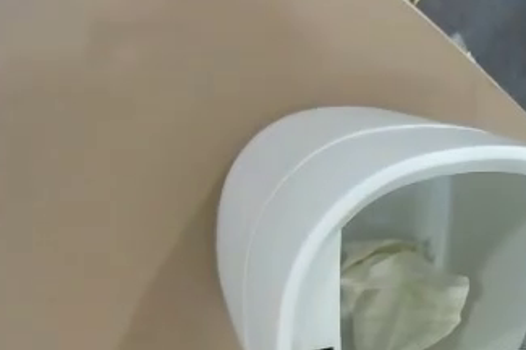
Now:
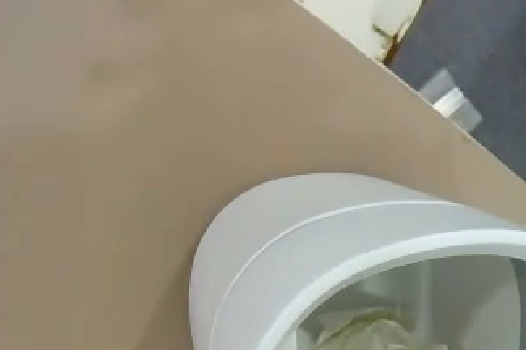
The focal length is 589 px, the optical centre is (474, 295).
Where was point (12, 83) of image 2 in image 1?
[53, 7]
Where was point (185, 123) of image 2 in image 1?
[222, 54]
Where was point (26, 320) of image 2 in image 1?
[51, 240]
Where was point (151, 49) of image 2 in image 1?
out of view
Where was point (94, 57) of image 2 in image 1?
out of view
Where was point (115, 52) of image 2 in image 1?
out of view
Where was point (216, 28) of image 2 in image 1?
out of view
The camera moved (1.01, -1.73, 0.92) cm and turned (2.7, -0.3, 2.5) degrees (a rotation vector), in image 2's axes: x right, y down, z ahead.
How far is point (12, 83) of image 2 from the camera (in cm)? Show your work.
In image 1: (53, 7)
Lens distortion: too large to triangulate
Depth ≈ 18.0 cm
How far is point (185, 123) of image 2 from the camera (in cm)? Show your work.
In image 1: (222, 54)
Lens distortion: too large to triangulate
Depth ≈ 22.9 cm
